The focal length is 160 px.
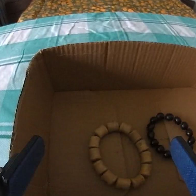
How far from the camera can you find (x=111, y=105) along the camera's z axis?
248mm

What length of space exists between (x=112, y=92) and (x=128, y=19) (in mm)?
315

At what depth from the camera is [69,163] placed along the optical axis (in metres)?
0.191

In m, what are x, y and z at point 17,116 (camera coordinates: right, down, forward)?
(-0.079, 0.019, 0.142)

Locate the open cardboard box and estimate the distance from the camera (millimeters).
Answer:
(133, 66), 228 millimeters

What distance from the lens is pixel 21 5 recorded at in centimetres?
169.4

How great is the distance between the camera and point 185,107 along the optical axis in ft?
0.802

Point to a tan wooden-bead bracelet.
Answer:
(120, 155)

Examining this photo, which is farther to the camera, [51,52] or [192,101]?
[192,101]

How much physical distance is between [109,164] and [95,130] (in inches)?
1.92

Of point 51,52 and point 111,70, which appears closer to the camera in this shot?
point 51,52

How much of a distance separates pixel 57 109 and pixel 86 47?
104 millimetres

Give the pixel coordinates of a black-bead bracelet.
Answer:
[169, 135]

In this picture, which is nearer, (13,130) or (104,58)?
(13,130)

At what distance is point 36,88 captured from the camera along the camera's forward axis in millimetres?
185

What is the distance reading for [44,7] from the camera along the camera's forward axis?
1.275 meters

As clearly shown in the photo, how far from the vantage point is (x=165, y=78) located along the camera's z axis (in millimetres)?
250

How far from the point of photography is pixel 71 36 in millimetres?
382

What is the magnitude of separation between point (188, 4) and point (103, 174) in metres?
2.609

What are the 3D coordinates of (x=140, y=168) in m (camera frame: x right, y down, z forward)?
(0.055, 0.092, 0.187)
